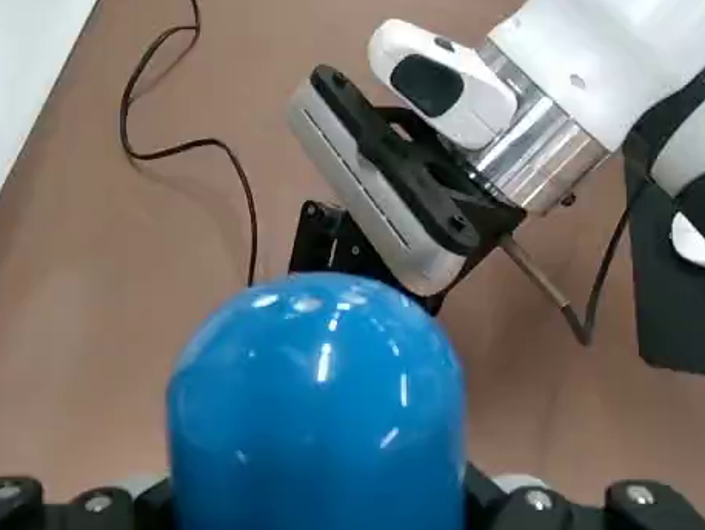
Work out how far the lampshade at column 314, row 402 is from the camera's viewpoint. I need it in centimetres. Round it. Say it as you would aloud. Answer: nine centimetres
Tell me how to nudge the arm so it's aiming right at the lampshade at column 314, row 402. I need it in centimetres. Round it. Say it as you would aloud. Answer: left: zero centimetres, up: three centimetres
